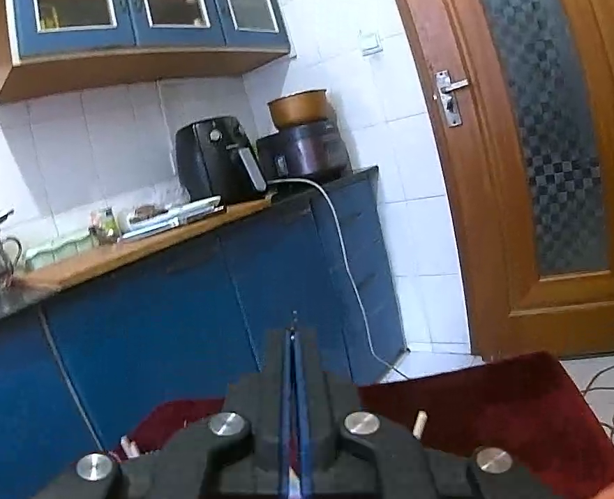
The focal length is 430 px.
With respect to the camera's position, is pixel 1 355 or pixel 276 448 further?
pixel 1 355

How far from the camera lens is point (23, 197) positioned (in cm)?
105.8

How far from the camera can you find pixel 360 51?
1.442 meters

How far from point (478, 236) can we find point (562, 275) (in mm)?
323

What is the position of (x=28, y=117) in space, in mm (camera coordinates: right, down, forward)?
(-851, -398, 1065)

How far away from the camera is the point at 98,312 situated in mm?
757

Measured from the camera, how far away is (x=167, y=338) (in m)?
0.881

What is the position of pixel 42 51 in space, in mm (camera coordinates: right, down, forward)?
(-653, -487, 829)

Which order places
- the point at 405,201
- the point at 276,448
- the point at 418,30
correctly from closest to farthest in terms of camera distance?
the point at 276,448, the point at 418,30, the point at 405,201

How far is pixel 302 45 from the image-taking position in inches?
61.69

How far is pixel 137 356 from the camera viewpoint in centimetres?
81.8

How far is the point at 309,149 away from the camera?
4.723ft

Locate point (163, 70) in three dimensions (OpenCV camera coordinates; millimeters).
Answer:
(-492, -619, 1330)

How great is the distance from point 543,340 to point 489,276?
1.015 feet

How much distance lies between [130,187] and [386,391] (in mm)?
1153

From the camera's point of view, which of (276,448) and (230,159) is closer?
(276,448)

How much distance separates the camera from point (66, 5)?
34.35 inches

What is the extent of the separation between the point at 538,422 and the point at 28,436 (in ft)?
2.639

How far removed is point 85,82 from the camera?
3.728 ft

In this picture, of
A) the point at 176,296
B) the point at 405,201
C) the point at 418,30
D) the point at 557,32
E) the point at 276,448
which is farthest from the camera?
the point at 405,201

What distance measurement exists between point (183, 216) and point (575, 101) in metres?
1.177

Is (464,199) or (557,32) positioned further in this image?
(464,199)

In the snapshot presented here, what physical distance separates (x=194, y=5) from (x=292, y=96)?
468 millimetres
